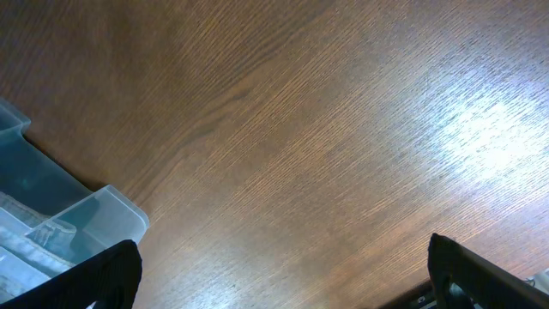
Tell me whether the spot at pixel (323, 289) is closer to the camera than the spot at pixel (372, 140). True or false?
False.

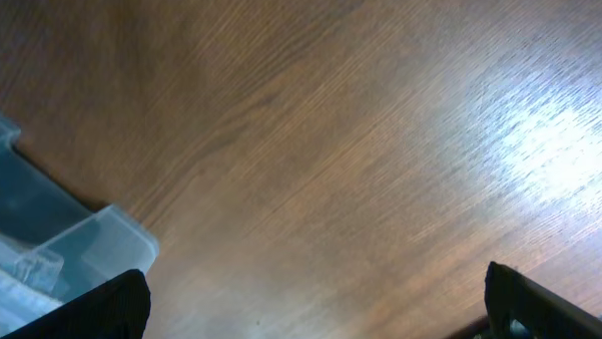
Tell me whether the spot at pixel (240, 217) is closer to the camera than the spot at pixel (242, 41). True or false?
False.

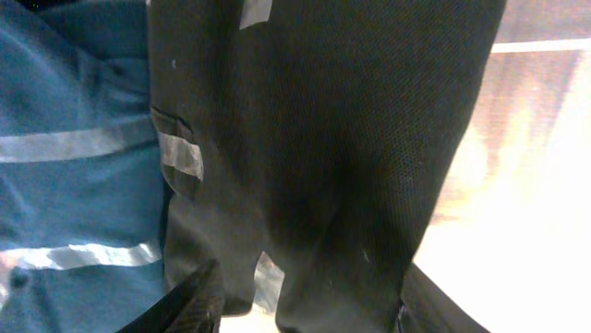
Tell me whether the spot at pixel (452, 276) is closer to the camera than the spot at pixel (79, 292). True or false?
False.

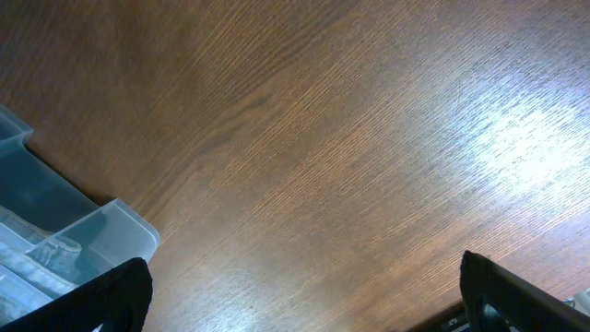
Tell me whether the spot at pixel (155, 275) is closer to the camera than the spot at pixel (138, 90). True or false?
False.

